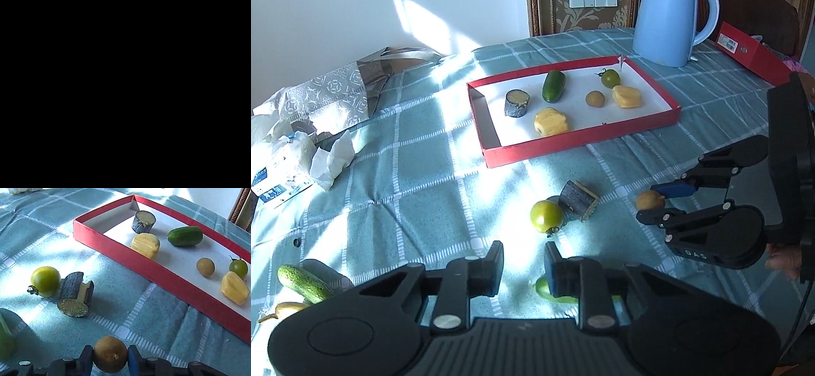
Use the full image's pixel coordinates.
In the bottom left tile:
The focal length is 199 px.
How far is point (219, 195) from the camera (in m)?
0.561
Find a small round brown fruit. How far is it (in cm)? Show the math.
Position in the image: (109, 351)
Edges: (110, 335), (110, 373)
Size in the image = 373 - 335 = 38 px
Actual size ≈ 2.7 cm
Distance from the camera = focal length * actual size / size in the image = 199 * 2.7 / 38 = 14.1 cm
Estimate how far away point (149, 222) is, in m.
0.299
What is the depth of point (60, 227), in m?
0.309
